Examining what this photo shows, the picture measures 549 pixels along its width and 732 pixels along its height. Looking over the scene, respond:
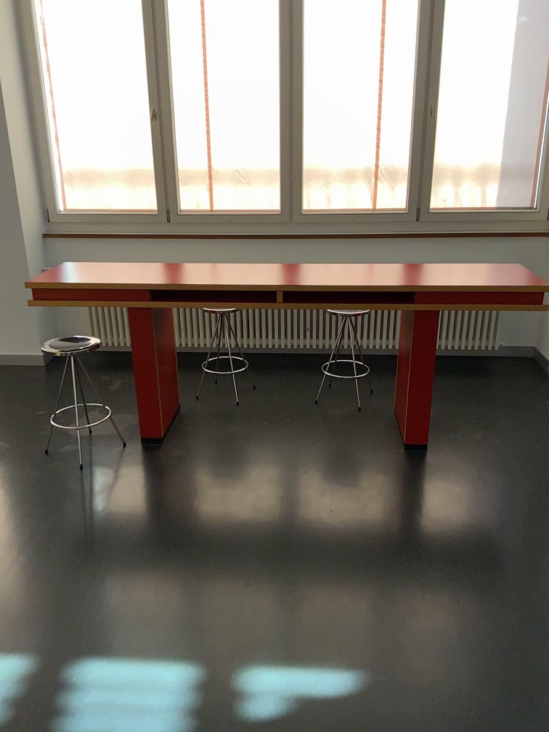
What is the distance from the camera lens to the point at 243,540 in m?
2.50

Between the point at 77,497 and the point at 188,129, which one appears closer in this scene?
the point at 77,497

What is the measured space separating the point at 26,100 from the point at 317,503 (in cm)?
323

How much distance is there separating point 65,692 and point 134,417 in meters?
1.83

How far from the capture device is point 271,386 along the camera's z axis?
158 inches

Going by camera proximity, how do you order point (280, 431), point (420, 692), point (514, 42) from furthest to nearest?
1. point (514, 42)
2. point (280, 431)
3. point (420, 692)

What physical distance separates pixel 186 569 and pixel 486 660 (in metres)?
1.10

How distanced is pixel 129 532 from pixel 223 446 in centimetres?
83

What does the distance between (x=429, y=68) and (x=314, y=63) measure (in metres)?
0.75

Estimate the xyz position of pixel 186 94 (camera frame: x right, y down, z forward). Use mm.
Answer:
(-605, -1825, 4223)

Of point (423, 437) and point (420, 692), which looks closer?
point (420, 692)

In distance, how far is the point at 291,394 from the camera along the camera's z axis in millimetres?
3891

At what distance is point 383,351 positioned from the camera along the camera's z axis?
453cm

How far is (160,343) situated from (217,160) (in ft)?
5.82

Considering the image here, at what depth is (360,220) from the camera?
4316 millimetres

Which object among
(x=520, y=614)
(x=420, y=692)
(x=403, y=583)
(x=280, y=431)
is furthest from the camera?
(x=280, y=431)

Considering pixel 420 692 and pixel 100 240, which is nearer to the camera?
pixel 420 692

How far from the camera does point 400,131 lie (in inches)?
165

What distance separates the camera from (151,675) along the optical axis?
1.88 m

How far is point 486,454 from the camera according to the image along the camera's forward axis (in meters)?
3.14

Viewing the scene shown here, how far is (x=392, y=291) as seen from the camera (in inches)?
114

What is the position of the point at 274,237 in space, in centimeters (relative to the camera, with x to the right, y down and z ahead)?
(1, -87, 438)

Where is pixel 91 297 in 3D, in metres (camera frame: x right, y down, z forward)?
(-0.89, -0.30, 2.98)
